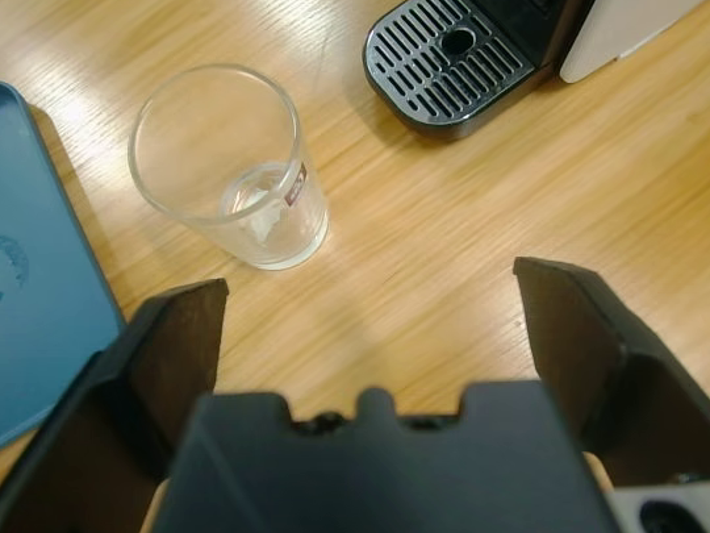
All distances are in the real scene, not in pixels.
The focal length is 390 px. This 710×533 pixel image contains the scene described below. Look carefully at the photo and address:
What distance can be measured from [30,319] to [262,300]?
0.15m

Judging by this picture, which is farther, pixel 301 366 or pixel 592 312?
pixel 301 366

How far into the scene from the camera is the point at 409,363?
214 millimetres

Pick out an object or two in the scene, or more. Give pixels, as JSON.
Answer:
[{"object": "tumbler", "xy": [225, 163]}]

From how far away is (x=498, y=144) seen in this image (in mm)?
242

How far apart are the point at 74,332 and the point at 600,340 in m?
0.28

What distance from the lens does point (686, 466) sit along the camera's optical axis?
0.192 ft

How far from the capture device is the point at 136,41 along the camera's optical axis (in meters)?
0.29

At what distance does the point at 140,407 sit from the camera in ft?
0.24

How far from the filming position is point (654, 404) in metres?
0.07

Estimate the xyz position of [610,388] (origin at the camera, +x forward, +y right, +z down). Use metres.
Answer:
(0.072, 0.050, 0.024)

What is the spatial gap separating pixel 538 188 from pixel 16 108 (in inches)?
13.92

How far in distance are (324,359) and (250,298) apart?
0.191 ft

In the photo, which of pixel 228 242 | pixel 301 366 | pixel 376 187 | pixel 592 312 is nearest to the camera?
pixel 592 312

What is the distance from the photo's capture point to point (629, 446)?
7.2cm

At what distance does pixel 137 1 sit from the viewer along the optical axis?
0.988 ft

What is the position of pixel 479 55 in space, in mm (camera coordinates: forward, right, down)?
(229, 70, -117)

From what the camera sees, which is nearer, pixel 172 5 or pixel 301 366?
pixel 301 366
